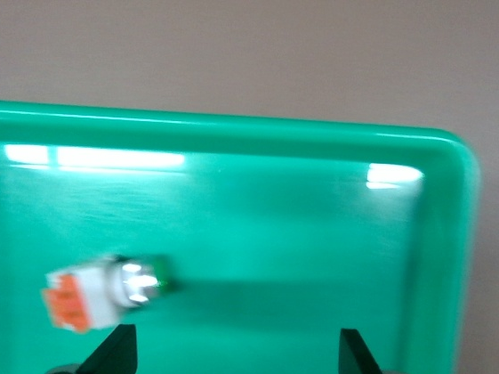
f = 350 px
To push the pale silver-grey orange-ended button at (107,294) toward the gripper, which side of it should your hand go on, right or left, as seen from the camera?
left
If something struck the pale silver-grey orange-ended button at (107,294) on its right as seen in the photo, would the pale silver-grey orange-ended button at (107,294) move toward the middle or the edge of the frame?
the edge
